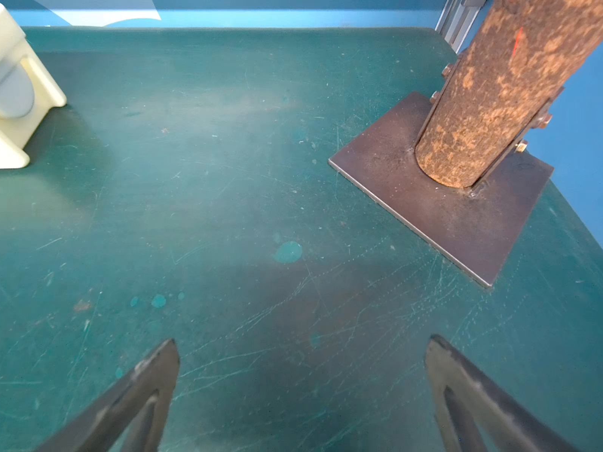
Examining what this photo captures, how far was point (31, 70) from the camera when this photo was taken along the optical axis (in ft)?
0.662

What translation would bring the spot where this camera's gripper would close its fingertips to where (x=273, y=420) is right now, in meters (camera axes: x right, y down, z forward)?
(-0.013, 0.048, 0.040)

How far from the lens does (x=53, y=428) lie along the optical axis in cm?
12.7

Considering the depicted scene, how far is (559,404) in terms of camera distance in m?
0.152

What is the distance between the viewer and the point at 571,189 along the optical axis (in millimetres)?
241

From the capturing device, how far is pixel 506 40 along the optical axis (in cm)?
14.3

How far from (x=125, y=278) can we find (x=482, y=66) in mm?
262

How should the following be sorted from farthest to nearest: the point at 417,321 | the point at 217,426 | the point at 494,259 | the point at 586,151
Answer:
the point at 586,151 → the point at 494,259 → the point at 417,321 → the point at 217,426

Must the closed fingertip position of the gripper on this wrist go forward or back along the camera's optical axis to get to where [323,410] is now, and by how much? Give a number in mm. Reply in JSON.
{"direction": "forward", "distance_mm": 44}

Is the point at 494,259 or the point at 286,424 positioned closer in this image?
the point at 286,424

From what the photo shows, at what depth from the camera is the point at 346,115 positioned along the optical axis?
26.8 cm

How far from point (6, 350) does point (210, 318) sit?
0.371ft

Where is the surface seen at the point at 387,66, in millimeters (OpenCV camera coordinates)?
(109, -190, 323)

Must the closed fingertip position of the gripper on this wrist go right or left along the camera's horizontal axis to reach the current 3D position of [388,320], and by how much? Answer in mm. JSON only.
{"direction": "right", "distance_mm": 58}

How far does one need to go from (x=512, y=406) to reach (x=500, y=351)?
0.127 metres

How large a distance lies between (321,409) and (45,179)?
0.260 m

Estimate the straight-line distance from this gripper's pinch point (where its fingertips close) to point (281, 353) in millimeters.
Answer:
61

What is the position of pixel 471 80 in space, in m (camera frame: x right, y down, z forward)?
(0.111, -0.089, 0.167)

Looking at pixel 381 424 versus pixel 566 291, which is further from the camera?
pixel 566 291

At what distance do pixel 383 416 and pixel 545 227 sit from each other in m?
0.196

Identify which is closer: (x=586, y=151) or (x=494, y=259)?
(x=494, y=259)

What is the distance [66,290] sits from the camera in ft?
0.522

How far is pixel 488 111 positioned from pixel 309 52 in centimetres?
24.2

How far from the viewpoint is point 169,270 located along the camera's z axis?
0.171m

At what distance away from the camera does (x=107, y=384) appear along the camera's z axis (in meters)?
0.137

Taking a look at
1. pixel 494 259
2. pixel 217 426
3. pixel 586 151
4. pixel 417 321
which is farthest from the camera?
pixel 586 151

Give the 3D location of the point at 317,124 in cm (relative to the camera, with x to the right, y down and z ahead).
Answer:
(1.6, -9.7, 25.7)
